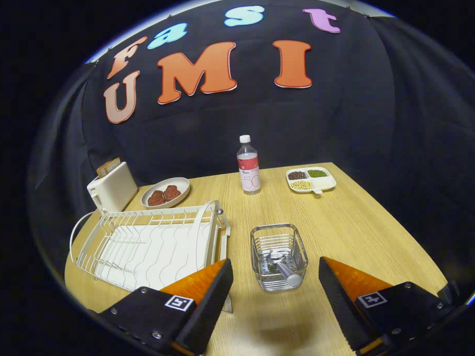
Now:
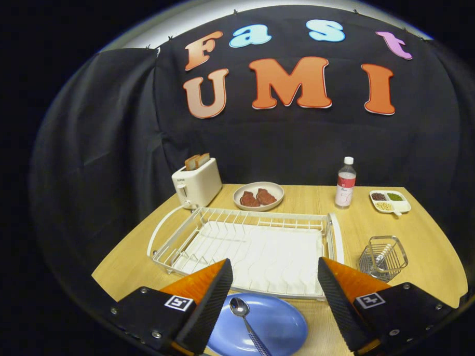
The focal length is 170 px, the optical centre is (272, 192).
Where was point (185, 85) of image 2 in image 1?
[105, 93]
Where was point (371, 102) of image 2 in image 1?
[282, 77]
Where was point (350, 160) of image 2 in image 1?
[246, 138]
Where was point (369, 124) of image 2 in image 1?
[282, 100]
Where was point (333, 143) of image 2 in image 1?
[244, 126]
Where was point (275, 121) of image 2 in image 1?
[182, 113]
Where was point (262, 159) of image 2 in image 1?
[172, 154]
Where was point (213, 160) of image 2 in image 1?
[123, 163]
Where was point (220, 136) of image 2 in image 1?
[135, 138]
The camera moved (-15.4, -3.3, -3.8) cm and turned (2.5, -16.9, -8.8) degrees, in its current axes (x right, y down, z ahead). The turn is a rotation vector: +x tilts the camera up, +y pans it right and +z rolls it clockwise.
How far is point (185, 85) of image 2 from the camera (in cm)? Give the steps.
Match in image 1: (105, 93)
Lens distortion: too large to triangulate
Estimated depth ≈ 61.3 cm
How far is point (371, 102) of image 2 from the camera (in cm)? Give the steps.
Match in image 1: (282, 77)
Lens distortion: too large to triangulate
Estimated depth ≈ 53.3 cm
